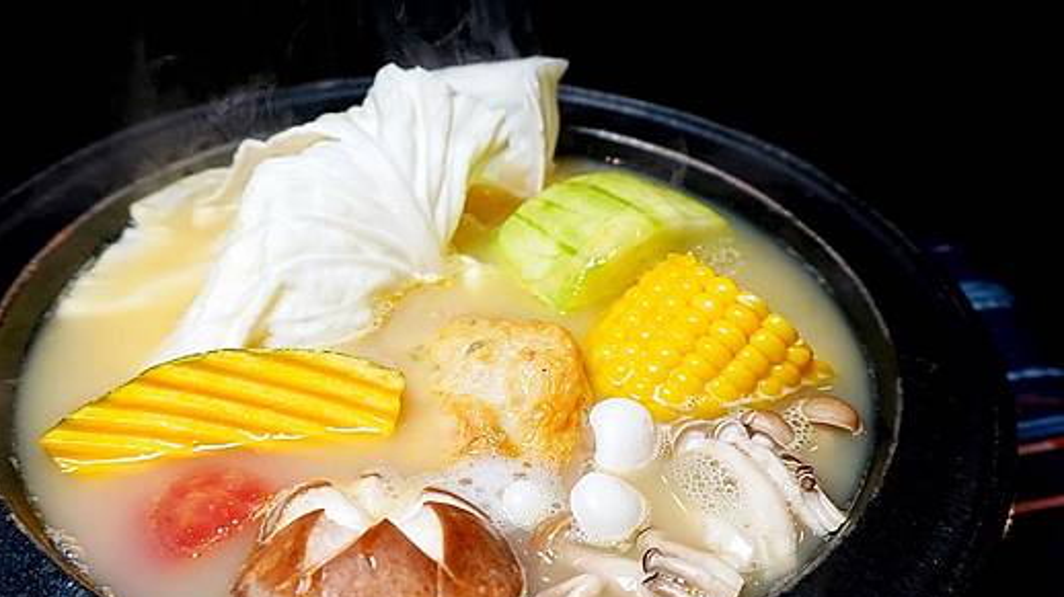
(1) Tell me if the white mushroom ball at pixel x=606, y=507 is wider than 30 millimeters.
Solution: No
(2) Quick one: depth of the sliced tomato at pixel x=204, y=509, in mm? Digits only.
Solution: 387
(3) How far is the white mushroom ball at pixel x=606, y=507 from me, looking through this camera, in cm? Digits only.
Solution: 37.9
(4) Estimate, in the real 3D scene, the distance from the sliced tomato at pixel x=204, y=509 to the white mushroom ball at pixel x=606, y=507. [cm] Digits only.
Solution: 8.7
